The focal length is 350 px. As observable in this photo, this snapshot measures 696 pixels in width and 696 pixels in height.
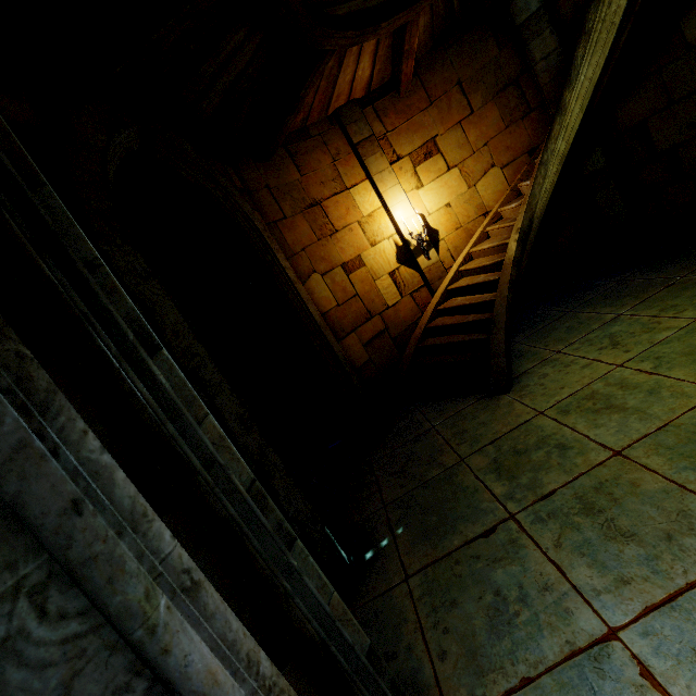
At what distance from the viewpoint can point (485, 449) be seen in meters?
4.22

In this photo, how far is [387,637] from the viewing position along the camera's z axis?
2.79m

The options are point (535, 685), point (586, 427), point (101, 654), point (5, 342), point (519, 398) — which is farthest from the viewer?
point (519, 398)

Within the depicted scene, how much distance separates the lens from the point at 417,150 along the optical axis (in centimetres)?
748

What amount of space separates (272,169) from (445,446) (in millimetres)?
5814

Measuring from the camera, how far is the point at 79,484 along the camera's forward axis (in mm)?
632

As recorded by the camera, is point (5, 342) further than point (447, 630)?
No

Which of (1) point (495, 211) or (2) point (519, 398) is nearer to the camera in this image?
(2) point (519, 398)

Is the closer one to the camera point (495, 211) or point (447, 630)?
point (447, 630)

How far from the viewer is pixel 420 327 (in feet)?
24.6

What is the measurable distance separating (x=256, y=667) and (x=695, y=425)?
389cm

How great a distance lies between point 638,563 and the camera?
2.32 m

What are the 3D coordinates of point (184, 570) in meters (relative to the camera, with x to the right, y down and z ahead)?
(-0.35, 0.48, 0.75)

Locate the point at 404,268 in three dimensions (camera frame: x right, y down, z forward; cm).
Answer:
(124, -177, 772)

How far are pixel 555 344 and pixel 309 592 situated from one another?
5.48 metres

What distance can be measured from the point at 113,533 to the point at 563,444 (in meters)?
4.08

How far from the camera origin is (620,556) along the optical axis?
242 centimetres

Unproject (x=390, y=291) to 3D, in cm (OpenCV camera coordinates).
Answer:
(94, -123, 762)

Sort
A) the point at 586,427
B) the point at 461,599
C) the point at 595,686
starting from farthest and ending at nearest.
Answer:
the point at 586,427 > the point at 461,599 > the point at 595,686

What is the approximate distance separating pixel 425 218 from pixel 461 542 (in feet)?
21.4

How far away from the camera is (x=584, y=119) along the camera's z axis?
484cm

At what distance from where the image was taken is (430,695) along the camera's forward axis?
2291mm

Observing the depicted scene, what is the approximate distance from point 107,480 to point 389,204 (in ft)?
25.0
